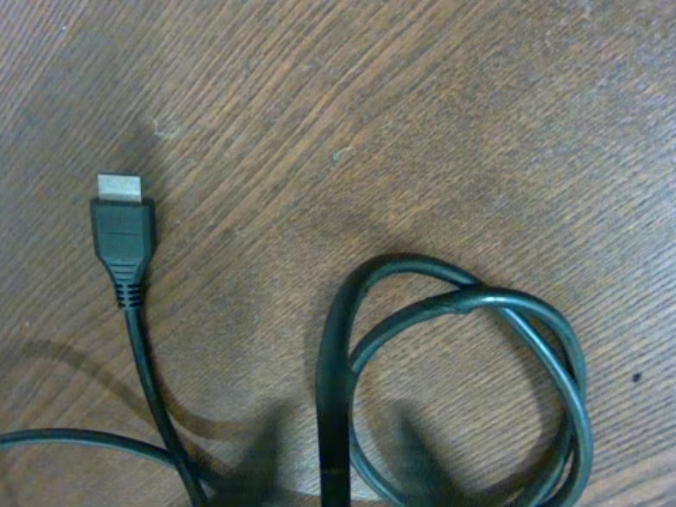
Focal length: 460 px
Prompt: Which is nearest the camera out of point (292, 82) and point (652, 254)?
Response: point (652, 254)

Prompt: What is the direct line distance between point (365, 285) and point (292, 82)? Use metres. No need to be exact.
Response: approx. 0.07 m

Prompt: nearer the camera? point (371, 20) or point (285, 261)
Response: point (371, 20)

